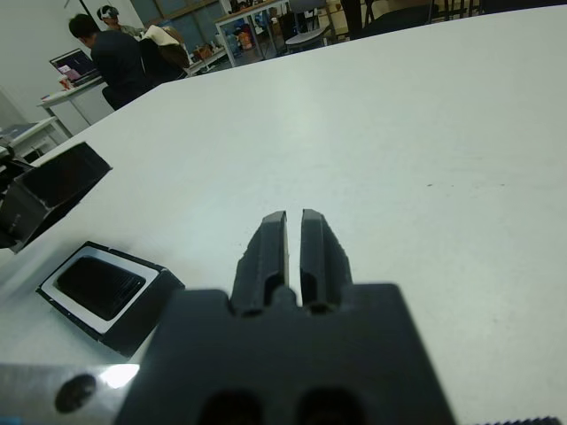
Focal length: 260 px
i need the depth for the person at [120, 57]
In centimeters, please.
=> 202.7 cm.
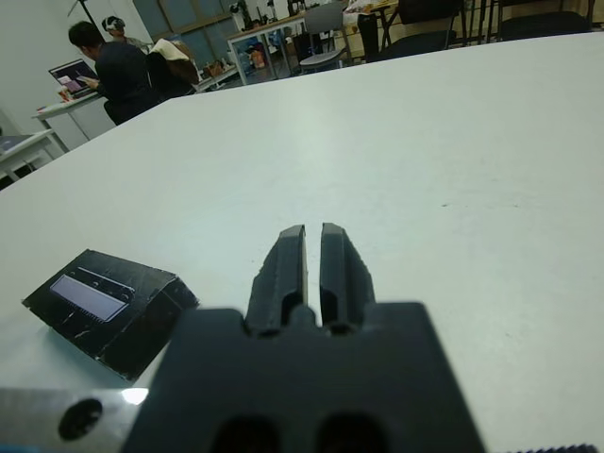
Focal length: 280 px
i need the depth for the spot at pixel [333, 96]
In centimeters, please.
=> 44.2 cm.
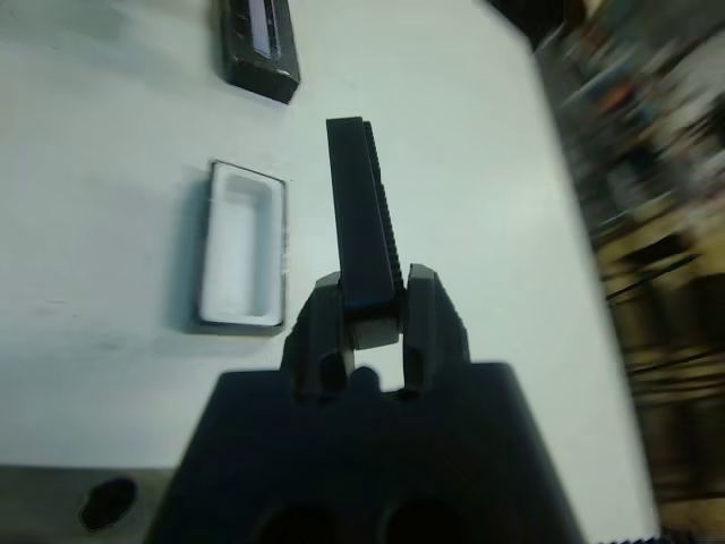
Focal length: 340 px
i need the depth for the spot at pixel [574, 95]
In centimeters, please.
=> 419.5 cm.
